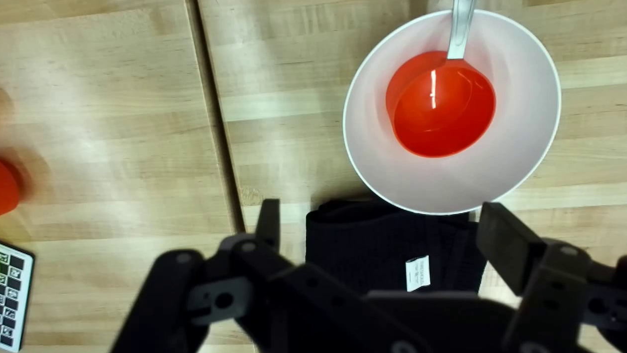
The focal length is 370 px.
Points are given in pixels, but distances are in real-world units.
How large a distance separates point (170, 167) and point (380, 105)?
0.825 ft

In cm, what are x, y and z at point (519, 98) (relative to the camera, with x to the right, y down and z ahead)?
(18.9, -7.1, 33.5)

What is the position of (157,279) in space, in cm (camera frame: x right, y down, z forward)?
(-4.1, 2.7, 9.7)

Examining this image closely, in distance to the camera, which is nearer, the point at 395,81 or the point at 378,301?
the point at 378,301

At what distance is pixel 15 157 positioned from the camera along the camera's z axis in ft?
1.454

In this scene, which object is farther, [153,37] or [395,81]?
[153,37]

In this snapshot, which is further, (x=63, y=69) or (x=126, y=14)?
(x=63, y=69)

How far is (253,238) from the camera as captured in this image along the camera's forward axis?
0.120 metres

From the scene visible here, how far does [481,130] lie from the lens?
1.067ft

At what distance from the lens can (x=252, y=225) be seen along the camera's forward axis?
453mm

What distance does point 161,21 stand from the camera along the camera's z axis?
0.369m

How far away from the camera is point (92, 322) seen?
0.537 meters

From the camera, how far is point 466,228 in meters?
0.401

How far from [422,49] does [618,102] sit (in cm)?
21.1

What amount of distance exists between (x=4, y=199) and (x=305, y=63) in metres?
0.383

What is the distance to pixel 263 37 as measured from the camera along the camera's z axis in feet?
1.207

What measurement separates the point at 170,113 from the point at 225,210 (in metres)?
0.129

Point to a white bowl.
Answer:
(443, 185)

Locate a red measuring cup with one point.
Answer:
(458,116)
